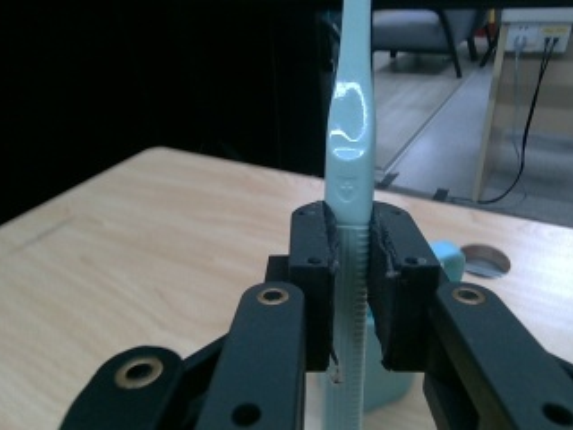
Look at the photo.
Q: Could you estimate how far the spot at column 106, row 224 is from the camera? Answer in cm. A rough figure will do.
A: 50 cm.
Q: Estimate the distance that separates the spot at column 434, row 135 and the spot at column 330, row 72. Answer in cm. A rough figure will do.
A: 90 cm.
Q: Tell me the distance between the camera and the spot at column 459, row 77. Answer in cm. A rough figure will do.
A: 286 cm.
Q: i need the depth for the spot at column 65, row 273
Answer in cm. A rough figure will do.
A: 43 cm.
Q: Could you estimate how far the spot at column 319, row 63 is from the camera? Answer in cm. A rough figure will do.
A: 144 cm.
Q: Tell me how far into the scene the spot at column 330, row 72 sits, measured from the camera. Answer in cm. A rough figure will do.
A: 149 cm.
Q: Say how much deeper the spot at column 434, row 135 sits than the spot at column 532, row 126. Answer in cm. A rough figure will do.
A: 85 cm.
